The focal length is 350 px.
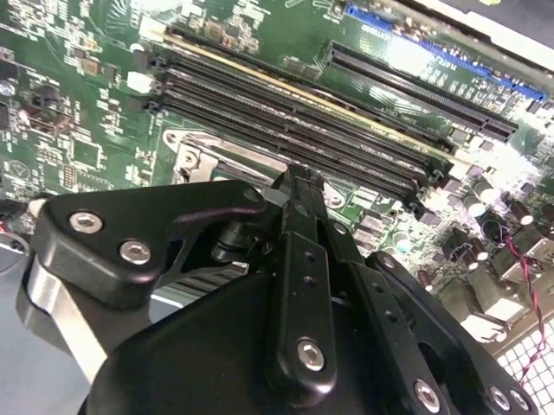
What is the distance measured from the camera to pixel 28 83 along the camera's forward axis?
0.172m

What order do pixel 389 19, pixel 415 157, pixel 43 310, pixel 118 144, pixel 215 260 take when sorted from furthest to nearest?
pixel 118 144 > pixel 415 157 > pixel 389 19 > pixel 215 260 > pixel 43 310

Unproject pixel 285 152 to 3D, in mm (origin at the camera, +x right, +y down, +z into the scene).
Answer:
(5, -27, 174)

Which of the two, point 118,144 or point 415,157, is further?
point 118,144

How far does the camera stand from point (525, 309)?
181mm

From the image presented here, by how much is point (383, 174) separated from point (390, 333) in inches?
4.36

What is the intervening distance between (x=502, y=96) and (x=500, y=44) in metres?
0.086

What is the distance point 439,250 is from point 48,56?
231 mm

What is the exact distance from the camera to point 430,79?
150mm

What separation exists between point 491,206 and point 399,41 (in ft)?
0.331

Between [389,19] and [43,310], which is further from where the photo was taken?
[389,19]

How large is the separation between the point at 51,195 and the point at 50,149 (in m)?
0.033

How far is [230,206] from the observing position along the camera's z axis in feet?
0.327

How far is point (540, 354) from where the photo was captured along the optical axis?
0.170m

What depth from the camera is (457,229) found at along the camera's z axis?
0.627 feet

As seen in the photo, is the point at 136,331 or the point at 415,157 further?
the point at 415,157

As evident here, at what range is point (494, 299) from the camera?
18.3 cm

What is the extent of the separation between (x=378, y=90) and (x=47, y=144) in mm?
180

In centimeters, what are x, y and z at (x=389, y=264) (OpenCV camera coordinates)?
(3.9, 2.0, 11.7)

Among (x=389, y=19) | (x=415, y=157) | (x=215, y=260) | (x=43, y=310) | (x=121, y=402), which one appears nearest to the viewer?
(x=121, y=402)

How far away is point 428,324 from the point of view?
0.323ft

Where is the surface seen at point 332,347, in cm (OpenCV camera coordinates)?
(1.1, 2.8, 6.6)

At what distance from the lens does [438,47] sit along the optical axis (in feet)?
0.461
